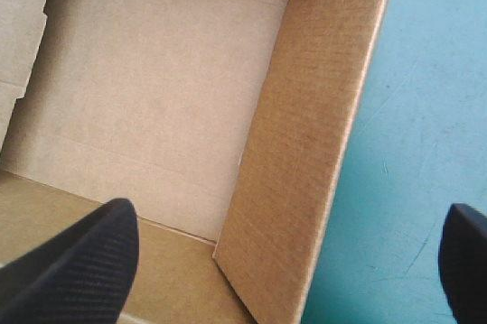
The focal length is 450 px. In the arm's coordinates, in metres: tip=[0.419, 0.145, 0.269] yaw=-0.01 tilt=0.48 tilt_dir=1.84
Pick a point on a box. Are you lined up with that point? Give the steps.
Box: pixel (194, 87)
Where the gripper would land: (310, 205)
Gap right in the image ≈ -0.093 m
Gap up in the image ≈ 0.069 m
Image right, in the arm's axes = (cos(yaw), sin(yaw)) = (cos(-0.01), sin(-0.01)) = (1.000, -0.010)
Image up, in the arm's axes = (-sin(yaw), cos(yaw)) = (0.010, 1.000)
Move = gap right · image right + gap up · image up = -0.093 · (1.000, -0.010) + 0.069 · (0.010, 1.000) = (-0.092, 0.070) m
Target = tip + move = (0.419, 0.145) + (-0.092, 0.070) = (0.327, 0.215) m
Distance to move = √((-0.092)² + 0.070²) = 0.116 m
Lined up (within 0.02 m)? 0.116 ≥ 0.02, so no
